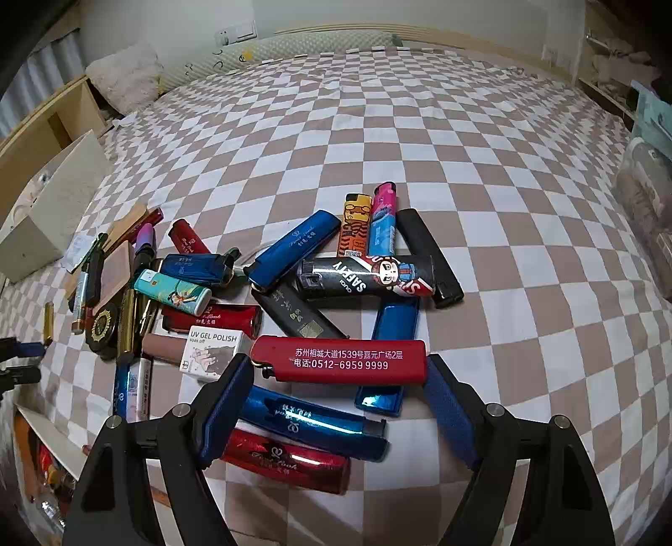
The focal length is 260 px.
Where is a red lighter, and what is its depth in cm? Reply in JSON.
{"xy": [340, 358], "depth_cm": 10.8}
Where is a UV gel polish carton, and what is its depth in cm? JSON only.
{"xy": [211, 348], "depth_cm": 13.4}
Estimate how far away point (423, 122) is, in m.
0.274
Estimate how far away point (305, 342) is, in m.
0.112
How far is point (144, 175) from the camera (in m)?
0.305
